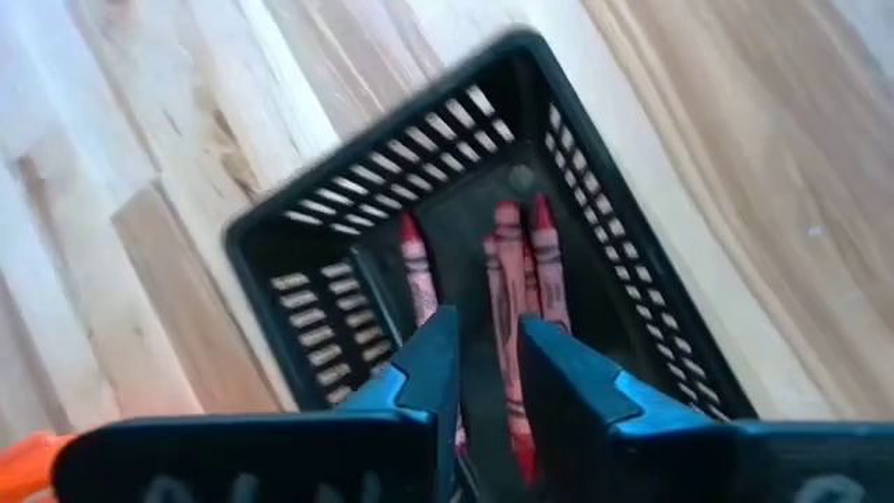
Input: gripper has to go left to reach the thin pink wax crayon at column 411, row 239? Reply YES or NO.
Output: YES
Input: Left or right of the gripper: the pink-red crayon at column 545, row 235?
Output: right
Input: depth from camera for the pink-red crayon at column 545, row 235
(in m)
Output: 0.159
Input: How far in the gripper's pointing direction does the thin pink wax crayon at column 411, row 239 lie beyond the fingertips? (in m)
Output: 0.068
